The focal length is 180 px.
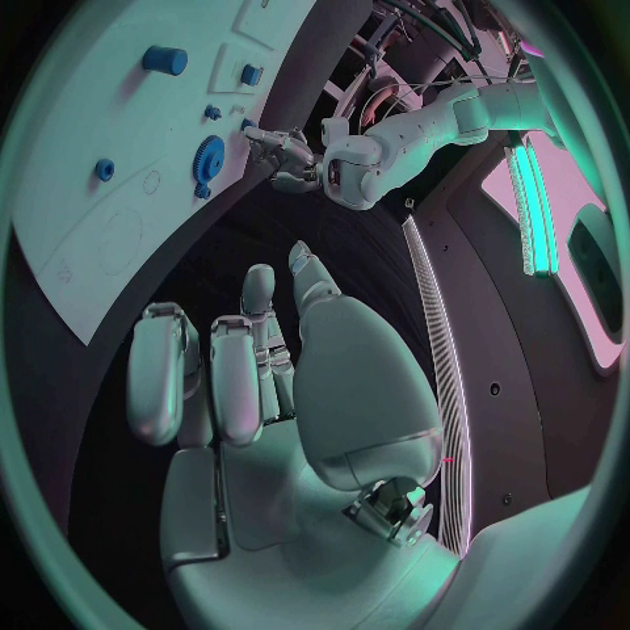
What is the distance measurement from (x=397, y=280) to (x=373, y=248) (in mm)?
351

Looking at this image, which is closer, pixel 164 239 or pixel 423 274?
pixel 164 239

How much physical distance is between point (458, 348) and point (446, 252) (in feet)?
3.245

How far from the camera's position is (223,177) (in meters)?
0.278

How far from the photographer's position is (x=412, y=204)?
2.515 meters

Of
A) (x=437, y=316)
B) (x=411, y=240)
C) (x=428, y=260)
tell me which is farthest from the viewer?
(x=411, y=240)

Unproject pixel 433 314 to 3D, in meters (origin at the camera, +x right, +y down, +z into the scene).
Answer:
(1.282, -0.006, 1.577)

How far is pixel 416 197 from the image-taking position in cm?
244.2

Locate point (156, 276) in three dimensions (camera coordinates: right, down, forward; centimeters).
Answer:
(-25.4, -5.2, 22.6)

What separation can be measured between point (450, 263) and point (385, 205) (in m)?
1.490

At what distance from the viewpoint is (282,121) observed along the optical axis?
0.362 m

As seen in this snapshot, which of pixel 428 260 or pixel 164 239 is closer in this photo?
pixel 164 239

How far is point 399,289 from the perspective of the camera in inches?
63.03

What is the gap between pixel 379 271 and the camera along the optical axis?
59.76 inches

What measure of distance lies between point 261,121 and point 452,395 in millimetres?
1721

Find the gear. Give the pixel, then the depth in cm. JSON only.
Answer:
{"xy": [208, 156], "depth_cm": 18.3}

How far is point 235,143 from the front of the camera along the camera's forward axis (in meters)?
0.244

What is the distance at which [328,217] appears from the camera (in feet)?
4.627
